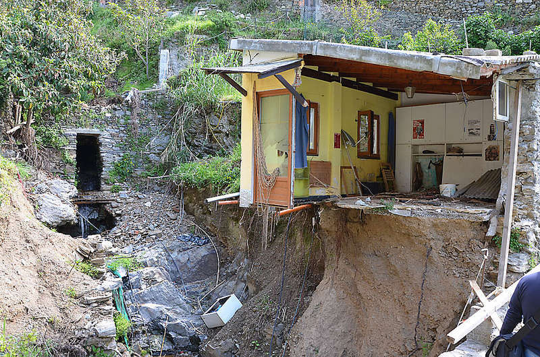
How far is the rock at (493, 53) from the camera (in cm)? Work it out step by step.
Edge pixels: (484, 52), (502, 52)
True size ≈ 31.0 cm
Apparent size = 502 - 484 = 18 px
Focal length ≈ 430 px
Distance = focal length * true size / apparent size = 430 * 31.0 / 18 = 740.6 cm
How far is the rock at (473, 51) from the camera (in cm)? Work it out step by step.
Edge pixels: (462, 51), (484, 51)
True size ≈ 38.8 cm
Apparent size = 484 - 462 = 22 px
Distance = focal length * true size / apparent size = 430 * 38.8 / 22 = 758.4 cm
